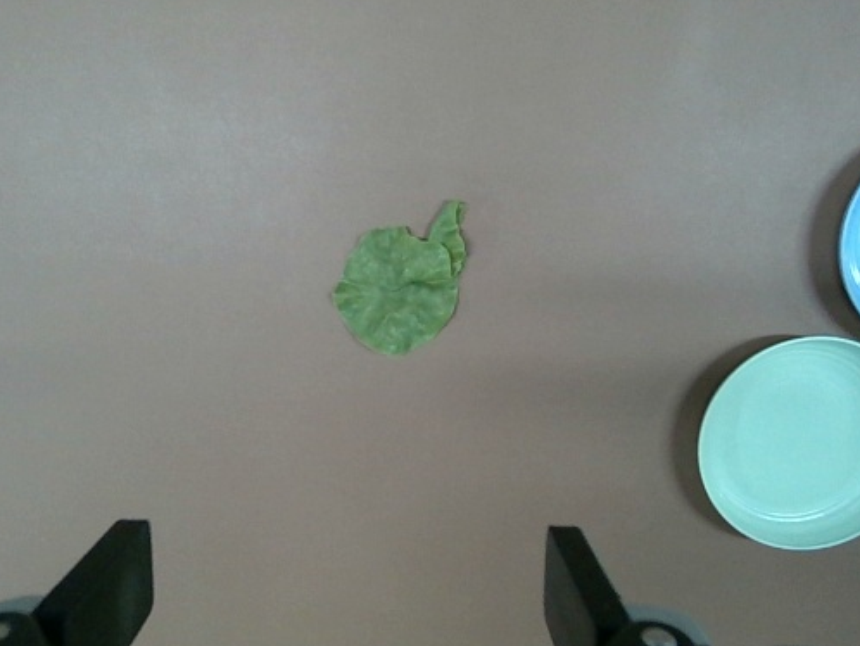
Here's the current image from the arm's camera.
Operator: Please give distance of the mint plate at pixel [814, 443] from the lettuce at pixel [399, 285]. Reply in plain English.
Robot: About 406mm apart.
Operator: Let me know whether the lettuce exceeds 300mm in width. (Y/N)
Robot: N
